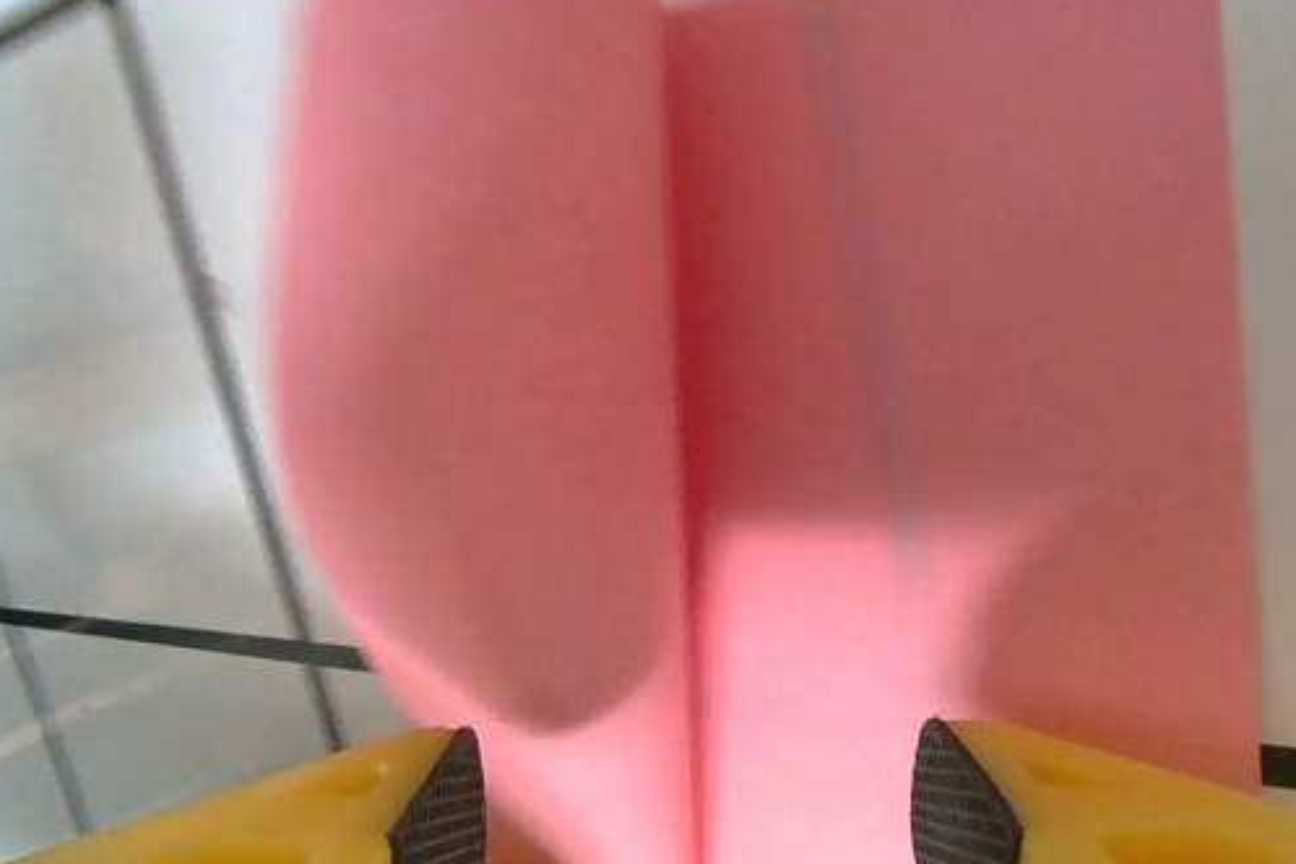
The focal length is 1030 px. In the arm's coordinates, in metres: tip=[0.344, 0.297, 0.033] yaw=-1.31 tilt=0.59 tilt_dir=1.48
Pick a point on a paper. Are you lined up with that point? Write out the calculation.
Paper: pixel (891, 474)
Going straight down, the gripper lands at: (801, 674)
Offset right in the picture ≈ 0.010 m
Offset up in the picture ≈ 0.024 m
Picture right, in the arm's axes = (cos(yaw), sin(yaw)) = (cos(-1.31), sin(-1.31)) = (0.258, -0.966)
Picture up, in the arm's axes = (-sin(yaw), cos(yaw)) = (0.966, 0.258)
Move = offset right × picture right + offset up × picture up = 0.010 × (0.258, -0.966) + 0.024 × (0.966, 0.258) = (0.026, -0.003) m
Target = tip + move = (0.344, 0.297) + (0.026, -0.003) = (0.370, 0.294) m
Length of the move = √(0.026² + (-0.003)²) = 0.026 m
Lined up (within 0.02 m)? 0.026 ≥ 0.02, so no
